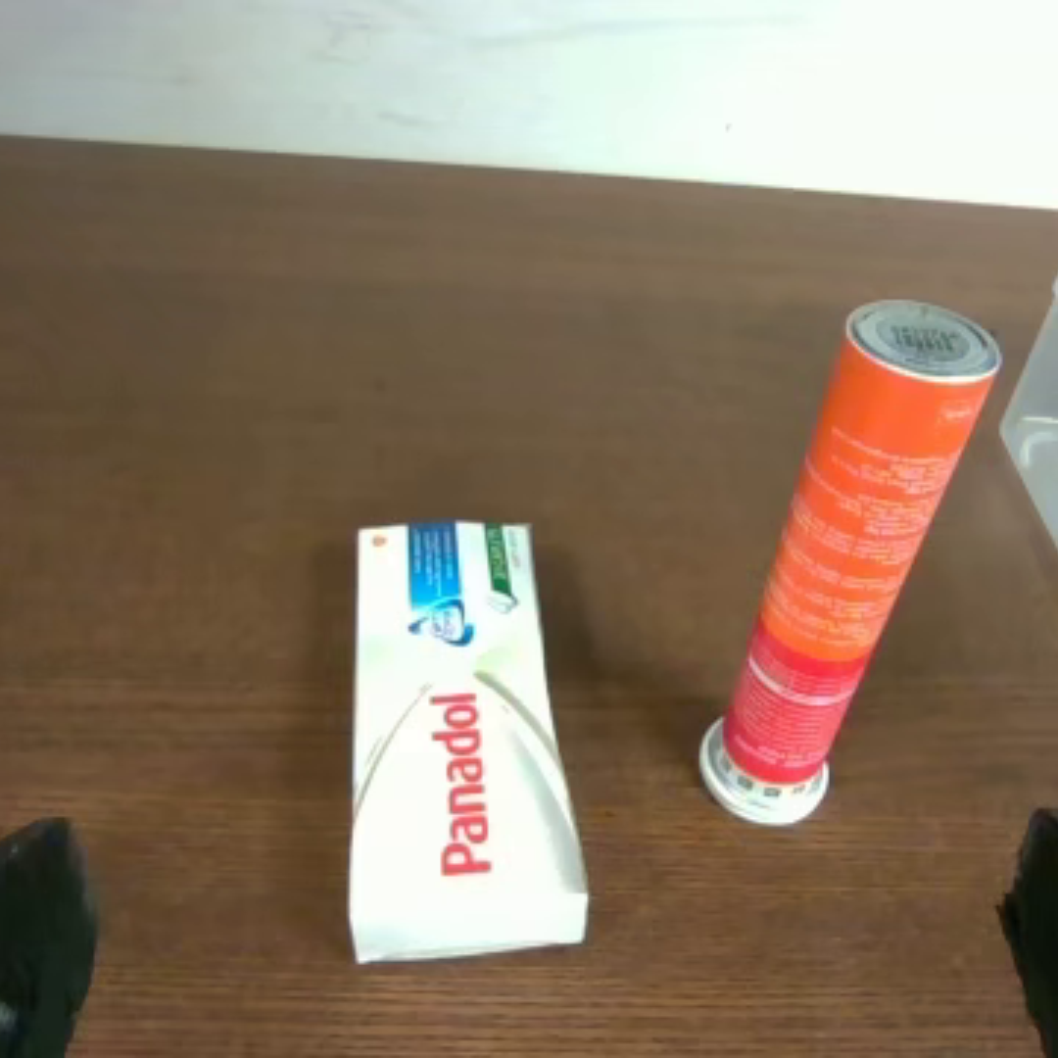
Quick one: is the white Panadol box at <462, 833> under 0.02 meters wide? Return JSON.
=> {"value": false}
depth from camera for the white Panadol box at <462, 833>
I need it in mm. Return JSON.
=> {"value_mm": 210}
